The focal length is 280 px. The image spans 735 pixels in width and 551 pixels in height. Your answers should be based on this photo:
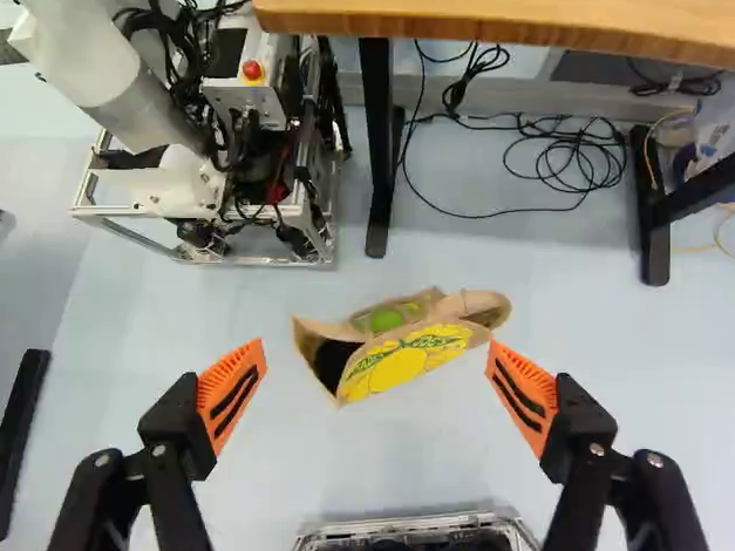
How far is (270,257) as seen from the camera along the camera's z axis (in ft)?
3.035

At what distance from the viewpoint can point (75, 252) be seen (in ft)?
3.442

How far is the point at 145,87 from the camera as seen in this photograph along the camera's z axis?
0.407 m

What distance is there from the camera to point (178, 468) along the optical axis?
96 millimetres

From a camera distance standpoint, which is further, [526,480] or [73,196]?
[73,196]

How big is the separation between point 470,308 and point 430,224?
423 millimetres

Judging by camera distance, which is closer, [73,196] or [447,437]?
[447,437]

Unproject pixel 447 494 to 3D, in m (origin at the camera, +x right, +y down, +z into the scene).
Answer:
(0.223, 0.612, 0.746)

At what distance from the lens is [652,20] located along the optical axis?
24.8 centimetres

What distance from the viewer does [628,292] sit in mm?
850

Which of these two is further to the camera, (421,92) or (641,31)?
(421,92)

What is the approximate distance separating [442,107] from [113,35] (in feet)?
3.200

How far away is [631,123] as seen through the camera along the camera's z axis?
991 millimetres

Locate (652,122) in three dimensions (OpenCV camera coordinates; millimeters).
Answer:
(1023, -551, 970)

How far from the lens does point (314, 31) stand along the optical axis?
0.294 m

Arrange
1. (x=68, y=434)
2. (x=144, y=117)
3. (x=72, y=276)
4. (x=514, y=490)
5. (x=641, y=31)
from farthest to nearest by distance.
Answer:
(x=72, y=276), (x=68, y=434), (x=514, y=490), (x=144, y=117), (x=641, y=31)

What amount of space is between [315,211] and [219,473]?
2.699ft

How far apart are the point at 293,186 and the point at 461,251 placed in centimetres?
58.9

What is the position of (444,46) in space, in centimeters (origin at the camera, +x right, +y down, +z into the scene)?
(23.7, -70.1, 87.0)

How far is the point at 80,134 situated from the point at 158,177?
1.227 m

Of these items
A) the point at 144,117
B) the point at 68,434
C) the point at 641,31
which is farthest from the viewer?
the point at 68,434

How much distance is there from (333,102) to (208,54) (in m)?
0.336

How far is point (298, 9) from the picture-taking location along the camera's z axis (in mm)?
280
